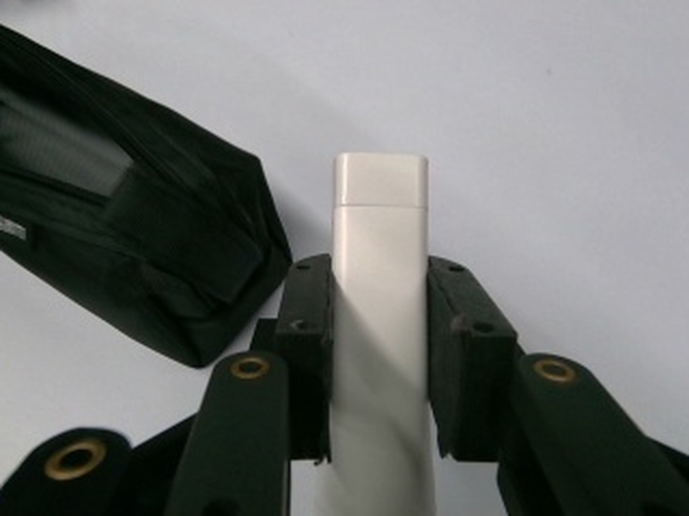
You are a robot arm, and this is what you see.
(1) Figure out the depth difference between the spot at pixel column 85, row 177 and the closer white bar at column 382, row 248
(in mm)
Solution: 114 millimetres.
(2) Depth reading at the spot at pixel column 311, row 44? (in mm)
Solution: 238 millimetres.
(3) What's the camera's distance to the spot at pixel column 627, row 375? (in mm)
Solution: 157 millimetres.
(4) So how far away from us is the spot at pixel column 242, row 48 in this picture? (in mm)
Solution: 242 millimetres.
(5) I want the one farther from the camera, the spot at pixel column 13, row 196 or the spot at pixel column 403, row 465.
Solution: The spot at pixel column 13, row 196.
(6) Roughly how far is the spot at pixel column 308, row 91 from the white bar at column 382, row 248 in the actual scene? (in mm)
Solution: 152 millimetres.
(7) Estimate the camera's range to the spot at pixel column 308, row 91. (in mm)
Solution: 224 millimetres.
(8) Give an estimate of the distance between the spot at pixel column 242, row 48 and the spot at pixel column 403, row 465. (in mm)
Solution: 225 millimetres.
